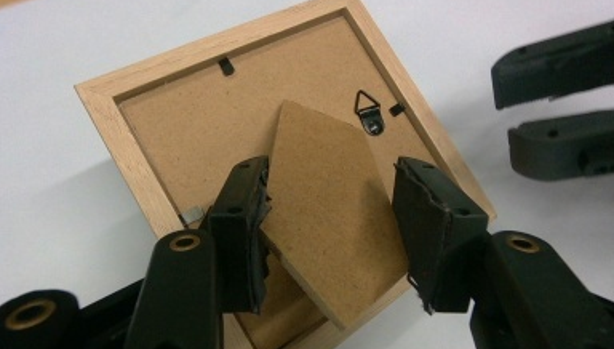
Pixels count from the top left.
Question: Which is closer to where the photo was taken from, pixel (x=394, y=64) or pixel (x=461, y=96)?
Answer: pixel (x=394, y=64)

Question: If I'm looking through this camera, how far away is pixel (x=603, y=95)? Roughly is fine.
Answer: 23 centimeters

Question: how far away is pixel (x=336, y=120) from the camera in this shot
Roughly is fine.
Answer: 13 centimeters

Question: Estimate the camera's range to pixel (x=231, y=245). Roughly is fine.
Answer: 7 centimeters

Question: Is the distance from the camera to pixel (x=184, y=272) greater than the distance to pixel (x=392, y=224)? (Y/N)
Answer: N

